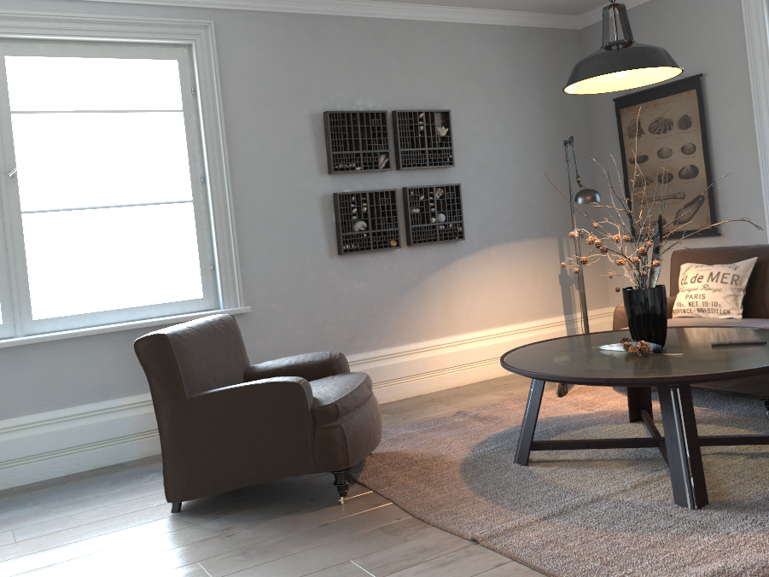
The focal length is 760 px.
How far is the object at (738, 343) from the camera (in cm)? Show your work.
Edges: (711, 344), (766, 342)
Real size ≈ 23.4 cm
Size in pixels = √((766 - 711)² + (344 - 342)²) = 55 px
Distance from the camera = focal length × real size / size in pixels = 760 × 23.4 / 55 = 323.3 cm
